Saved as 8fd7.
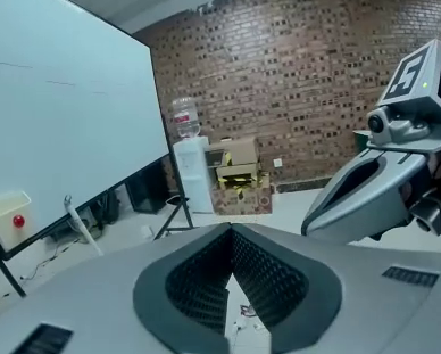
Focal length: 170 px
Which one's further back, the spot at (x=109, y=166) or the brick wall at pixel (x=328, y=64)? the brick wall at pixel (x=328, y=64)
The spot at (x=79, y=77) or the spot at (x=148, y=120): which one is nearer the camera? the spot at (x=79, y=77)
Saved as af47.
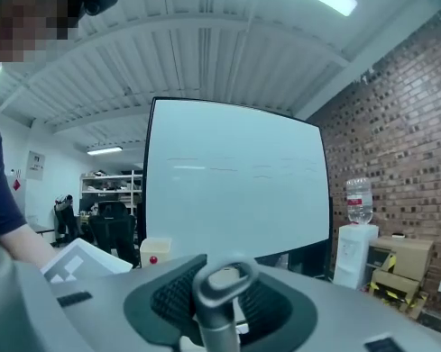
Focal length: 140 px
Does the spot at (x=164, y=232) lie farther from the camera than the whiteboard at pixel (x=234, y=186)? no
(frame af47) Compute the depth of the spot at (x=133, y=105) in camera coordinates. roughly 2.23 m
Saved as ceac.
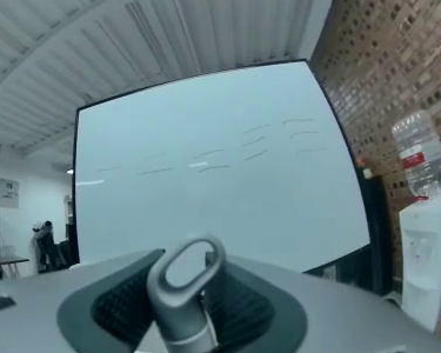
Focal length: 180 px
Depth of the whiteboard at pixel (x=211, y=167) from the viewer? roughly 0.66 m
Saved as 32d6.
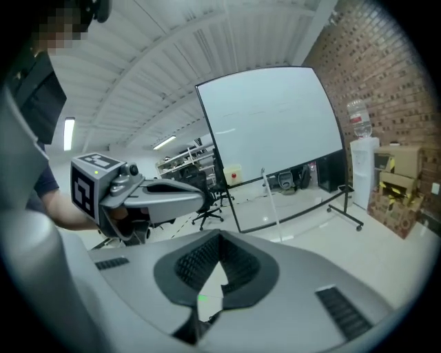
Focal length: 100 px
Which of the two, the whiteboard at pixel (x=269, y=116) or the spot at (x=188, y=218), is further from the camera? the spot at (x=188, y=218)
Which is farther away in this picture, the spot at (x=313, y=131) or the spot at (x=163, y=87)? the spot at (x=163, y=87)
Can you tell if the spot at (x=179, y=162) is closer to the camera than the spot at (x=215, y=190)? no
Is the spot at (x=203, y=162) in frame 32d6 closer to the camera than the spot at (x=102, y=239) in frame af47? no
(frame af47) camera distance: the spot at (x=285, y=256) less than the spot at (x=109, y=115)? yes
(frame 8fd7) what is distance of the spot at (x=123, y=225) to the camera roughly 2.01 m
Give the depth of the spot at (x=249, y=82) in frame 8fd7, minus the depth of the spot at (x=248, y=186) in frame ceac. 1.02 m
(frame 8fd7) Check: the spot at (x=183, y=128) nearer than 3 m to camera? yes
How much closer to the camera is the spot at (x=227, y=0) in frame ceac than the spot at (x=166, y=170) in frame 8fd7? 1.13 m
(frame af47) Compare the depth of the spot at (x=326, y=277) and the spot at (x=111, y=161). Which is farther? the spot at (x=111, y=161)
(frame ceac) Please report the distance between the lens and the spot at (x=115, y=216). roughly 0.60 m
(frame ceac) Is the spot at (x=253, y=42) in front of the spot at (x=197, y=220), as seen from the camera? no
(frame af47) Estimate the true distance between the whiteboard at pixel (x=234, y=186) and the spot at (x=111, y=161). roughly 4.65 m
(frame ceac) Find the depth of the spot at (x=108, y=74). roughly 1.74 m
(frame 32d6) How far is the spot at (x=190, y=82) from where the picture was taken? roughly 1.80 m
